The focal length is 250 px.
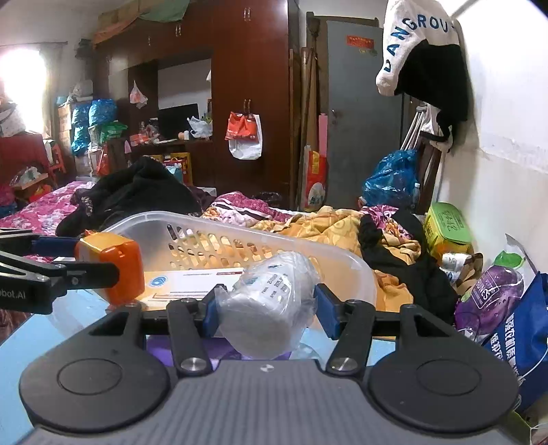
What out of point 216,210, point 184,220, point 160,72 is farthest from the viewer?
point 160,72

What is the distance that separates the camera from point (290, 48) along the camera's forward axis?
1884mm

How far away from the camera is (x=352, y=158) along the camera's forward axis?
93.69 inches

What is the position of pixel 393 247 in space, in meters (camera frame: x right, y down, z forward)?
(0.485, 0.070, 0.939)

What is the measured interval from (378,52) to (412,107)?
0.629 metres

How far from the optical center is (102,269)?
5.68 inches

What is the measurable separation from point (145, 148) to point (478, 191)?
9.885ft

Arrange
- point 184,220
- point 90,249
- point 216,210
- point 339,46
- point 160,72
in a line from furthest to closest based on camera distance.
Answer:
point 160,72 > point 339,46 > point 216,210 > point 184,220 > point 90,249

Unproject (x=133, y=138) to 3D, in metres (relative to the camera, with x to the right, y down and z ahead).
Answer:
(-1.628, -1.079, 2.580)

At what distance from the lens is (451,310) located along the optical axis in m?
0.651

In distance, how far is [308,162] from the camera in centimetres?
237.5

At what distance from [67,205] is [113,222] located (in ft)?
2.620

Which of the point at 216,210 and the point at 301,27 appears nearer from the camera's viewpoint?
the point at 216,210

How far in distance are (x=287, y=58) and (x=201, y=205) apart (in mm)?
1529

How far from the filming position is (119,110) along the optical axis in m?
2.478

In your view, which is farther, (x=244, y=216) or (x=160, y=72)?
(x=160, y=72)

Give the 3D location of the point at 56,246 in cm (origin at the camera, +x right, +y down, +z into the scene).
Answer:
(-20.2, 1.6, 17.7)

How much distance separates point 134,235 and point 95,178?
2802mm

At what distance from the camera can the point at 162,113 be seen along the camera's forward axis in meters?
2.646

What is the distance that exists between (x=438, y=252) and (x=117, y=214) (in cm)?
135.2

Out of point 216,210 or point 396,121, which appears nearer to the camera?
point 216,210

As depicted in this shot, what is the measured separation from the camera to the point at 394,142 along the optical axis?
221.8 cm

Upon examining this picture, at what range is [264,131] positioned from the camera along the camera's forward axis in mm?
2216
